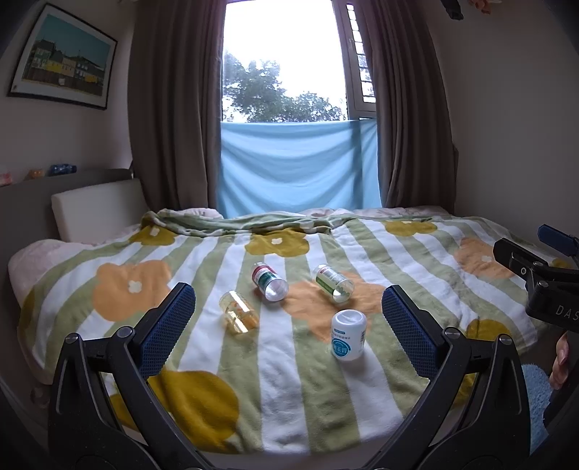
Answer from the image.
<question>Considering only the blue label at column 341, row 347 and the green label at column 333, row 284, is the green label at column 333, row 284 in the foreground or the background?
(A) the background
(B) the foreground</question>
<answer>A</answer>
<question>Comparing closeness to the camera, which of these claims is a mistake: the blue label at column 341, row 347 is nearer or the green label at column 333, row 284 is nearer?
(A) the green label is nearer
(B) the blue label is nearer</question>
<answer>A</answer>
